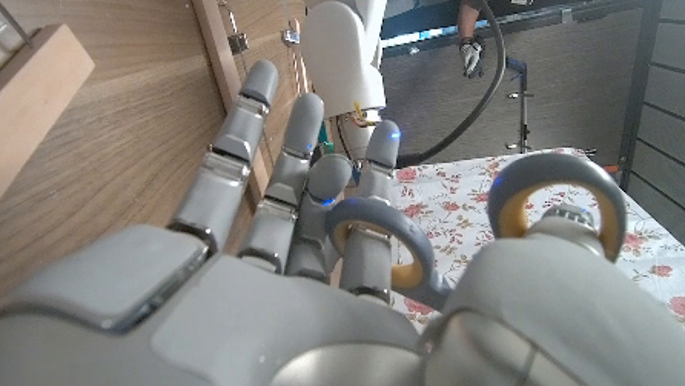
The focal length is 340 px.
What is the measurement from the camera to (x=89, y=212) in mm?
221

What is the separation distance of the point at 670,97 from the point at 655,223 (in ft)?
4.40

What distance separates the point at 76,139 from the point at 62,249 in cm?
6.4

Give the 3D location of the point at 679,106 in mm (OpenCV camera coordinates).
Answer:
(1708, -402, 1711)

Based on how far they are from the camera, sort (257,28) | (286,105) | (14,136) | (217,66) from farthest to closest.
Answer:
(286,105) → (257,28) → (217,66) → (14,136)

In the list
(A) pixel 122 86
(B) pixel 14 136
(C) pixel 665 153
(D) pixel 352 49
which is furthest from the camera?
(C) pixel 665 153

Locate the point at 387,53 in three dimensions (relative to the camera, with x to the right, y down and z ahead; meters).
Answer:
(0.274, -0.778, 2.060)

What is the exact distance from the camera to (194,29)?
36.1 centimetres

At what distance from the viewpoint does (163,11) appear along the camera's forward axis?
31.6 centimetres

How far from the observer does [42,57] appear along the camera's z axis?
188 millimetres

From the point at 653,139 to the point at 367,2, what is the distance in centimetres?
234.5

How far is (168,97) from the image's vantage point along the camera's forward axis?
0.31 metres

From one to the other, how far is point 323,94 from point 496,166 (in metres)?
1.09

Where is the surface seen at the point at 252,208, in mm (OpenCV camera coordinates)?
(-113, 18, 431)

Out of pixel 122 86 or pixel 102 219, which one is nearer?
pixel 102 219

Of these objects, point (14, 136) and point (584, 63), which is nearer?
point (14, 136)

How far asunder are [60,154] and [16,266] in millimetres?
64

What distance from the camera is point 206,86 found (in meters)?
0.37

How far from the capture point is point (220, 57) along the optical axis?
0.39 metres

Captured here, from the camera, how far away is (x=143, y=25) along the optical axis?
0.29 m

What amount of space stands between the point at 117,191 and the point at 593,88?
2432 millimetres

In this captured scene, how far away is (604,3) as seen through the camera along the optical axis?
5.924 ft

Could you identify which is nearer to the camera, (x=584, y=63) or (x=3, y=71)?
(x=3, y=71)
